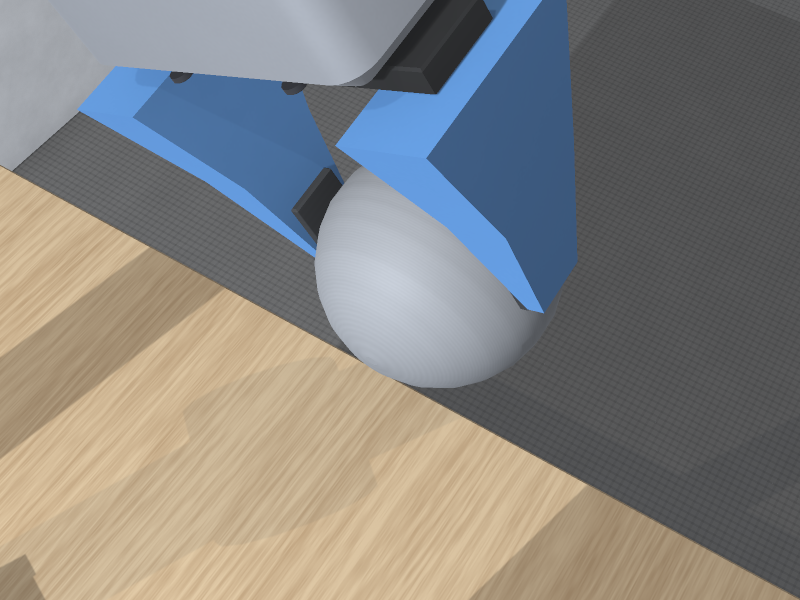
point (490, 275) camera depth	25 centimeters
camera range to point (420, 204)	22 centimeters
point (536, 230) camera distance	23 centimeters
shallower of point (506, 210) and point (315, 587)	Point (506, 210)
range point (315, 587) to point (506, 210)	41 centimeters
deeper of point (539, 177) and point (333, 184)	Point (333, 184)
Euclidean point (333, 184)–point (536, 230)	7 centimeters
